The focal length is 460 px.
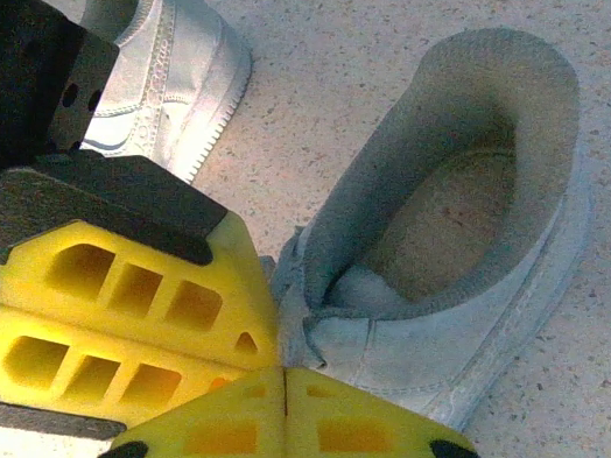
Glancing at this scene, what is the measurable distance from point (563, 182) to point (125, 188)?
114mm

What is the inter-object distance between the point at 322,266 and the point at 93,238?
83 millimetres

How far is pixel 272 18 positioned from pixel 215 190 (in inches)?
5.46

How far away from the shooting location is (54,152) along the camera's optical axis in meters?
0.108

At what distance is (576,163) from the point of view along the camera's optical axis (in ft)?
0.432

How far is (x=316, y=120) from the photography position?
28.5cm

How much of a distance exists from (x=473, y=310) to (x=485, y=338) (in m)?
0.013

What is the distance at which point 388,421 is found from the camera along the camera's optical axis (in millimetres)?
70

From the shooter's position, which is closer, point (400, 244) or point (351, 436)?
point (351, 436)

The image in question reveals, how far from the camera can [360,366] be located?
131mm

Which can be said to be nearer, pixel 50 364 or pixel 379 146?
pixel 50 364

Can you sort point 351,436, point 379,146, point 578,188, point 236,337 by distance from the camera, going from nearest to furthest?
1. point 351,436
2. point 236,337
3. point 578,188
4. point 379,146

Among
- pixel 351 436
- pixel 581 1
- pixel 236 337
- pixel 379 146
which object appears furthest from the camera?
pixel 581 1

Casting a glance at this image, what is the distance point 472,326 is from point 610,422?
95 millimetres

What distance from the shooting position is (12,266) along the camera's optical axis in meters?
0.078

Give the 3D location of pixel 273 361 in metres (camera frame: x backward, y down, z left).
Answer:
(-0.103, 0.030, 0.007)

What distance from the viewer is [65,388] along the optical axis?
0.089m

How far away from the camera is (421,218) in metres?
0.212

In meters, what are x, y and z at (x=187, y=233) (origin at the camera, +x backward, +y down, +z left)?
(-0.087, 0.001, 0.023)

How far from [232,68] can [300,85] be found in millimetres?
47

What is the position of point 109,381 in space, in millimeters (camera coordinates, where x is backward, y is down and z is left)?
(-94, 32, 41)

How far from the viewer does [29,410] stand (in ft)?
0.288

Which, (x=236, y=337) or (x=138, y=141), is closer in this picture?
(x=236, y=337)
